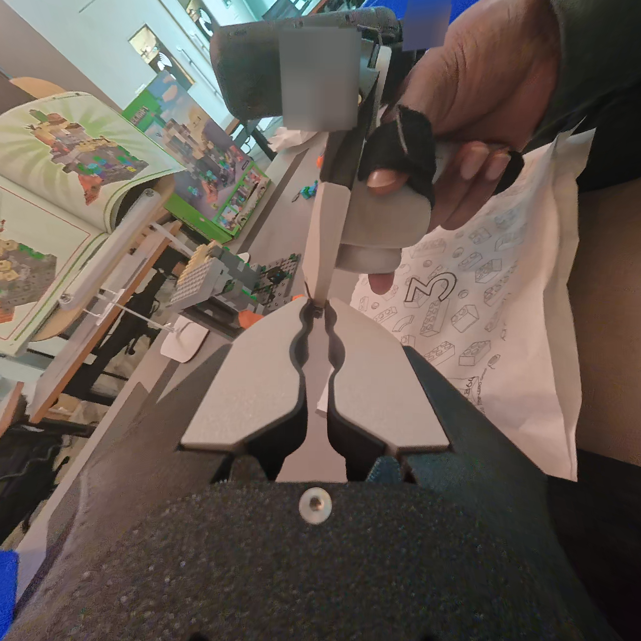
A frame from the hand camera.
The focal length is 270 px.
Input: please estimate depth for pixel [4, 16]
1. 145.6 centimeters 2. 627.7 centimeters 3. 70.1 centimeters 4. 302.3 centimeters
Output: 4
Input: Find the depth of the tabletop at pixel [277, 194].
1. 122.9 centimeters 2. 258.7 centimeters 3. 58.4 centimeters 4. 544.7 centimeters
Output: 3
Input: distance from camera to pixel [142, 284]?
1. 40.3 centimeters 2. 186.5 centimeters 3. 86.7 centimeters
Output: 2
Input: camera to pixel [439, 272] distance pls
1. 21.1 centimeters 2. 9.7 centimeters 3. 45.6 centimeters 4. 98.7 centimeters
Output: 1
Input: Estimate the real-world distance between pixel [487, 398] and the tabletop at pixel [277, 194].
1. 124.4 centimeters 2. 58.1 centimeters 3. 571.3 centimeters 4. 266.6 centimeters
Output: 2
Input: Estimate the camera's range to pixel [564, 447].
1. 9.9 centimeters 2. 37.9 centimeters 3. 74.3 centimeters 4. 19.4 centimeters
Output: 1
